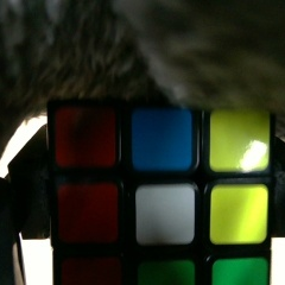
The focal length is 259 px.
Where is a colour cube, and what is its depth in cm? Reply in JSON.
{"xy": [163, 189], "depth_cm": 7.0}
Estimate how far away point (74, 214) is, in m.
0.07
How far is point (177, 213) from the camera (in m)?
0.07
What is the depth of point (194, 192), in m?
0.07
